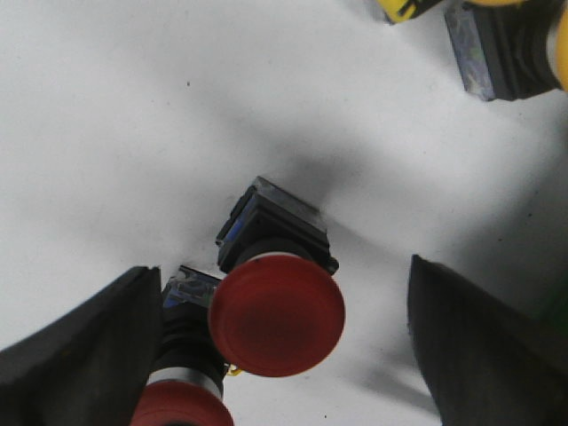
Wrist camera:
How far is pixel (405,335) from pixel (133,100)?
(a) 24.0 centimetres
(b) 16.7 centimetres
(b) 16.7 centimetres
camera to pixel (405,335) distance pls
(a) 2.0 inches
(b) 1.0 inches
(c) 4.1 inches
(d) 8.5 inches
(d) 8.5 inches
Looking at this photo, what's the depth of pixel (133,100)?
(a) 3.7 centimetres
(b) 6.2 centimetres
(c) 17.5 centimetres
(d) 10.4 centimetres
(c) 17.5 centimetres
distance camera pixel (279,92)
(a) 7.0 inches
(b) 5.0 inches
(a) 7.0 inches
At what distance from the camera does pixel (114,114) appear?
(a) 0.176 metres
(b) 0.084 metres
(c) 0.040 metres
(a) 0.176 metres
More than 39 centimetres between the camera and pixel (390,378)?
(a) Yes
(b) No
(b) No
